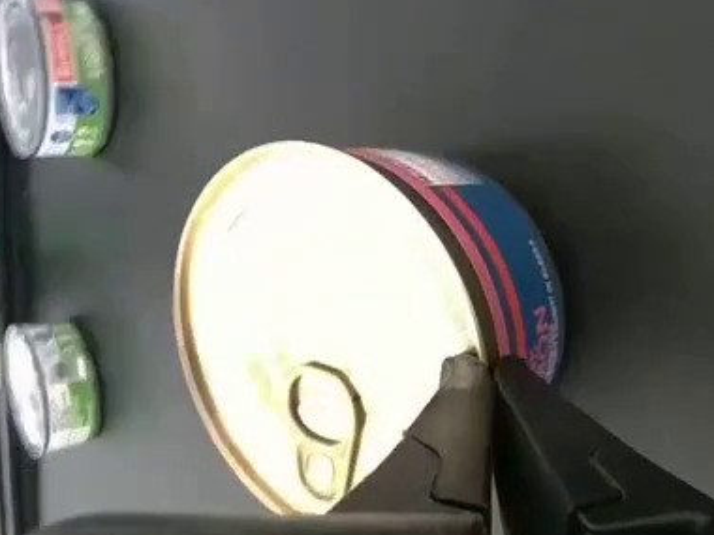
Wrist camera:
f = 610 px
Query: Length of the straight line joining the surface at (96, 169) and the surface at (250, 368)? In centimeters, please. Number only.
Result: 25.6
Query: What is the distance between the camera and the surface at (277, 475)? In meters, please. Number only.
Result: 0.145
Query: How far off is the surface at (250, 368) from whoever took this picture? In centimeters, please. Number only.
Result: 15.0
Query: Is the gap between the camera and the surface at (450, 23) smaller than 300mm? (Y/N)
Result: Y
